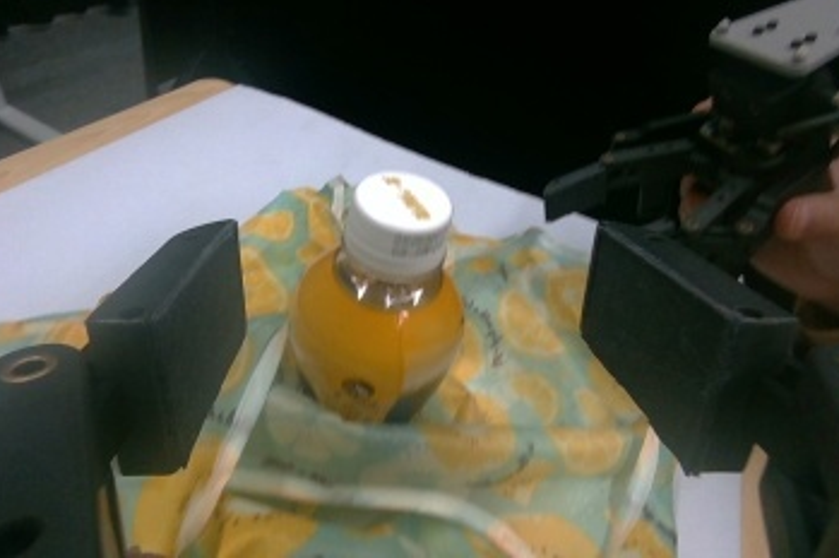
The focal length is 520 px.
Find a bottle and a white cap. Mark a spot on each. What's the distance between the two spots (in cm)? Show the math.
Bottle: at (376, 311), depth ≈ 15.7 cm
White cap: at (402, 208), depth ≈ 14.7 cm
Offset in the image plane ≈ 3.1 cm
Depth offset = 15.7 − 14.7 = 1.0 cm
Straight-line distance = √(offset in the image plane² + depth offset²) = √(3.1² + 1.0²) = 3.3 cm
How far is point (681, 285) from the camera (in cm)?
7.9
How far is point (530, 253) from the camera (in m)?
0.35
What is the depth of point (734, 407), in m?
0.07
